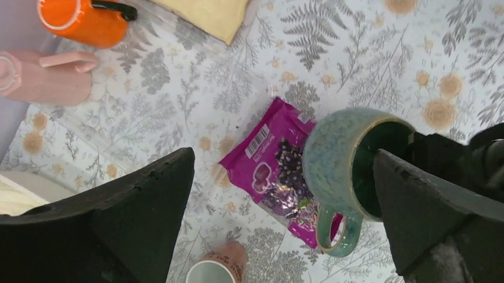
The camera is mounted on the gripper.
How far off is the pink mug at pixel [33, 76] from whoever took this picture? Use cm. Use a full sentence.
The pink mug at pixel [33, 76] sits 42.2 cm from the camera.
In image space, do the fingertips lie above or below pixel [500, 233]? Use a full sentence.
The fingertips appear above pixel [500, 233] in the picture.
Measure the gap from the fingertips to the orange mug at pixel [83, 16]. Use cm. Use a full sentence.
Distance from the claw tips to the orange mug at pixel [83, 16] is estimated at 42.5 cm.
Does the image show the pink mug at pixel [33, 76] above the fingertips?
Yes.
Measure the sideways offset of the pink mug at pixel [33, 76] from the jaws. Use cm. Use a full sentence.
To line the gripper up with the pink mug at pixel [33, 76], it needs to move 34.9 cm left.
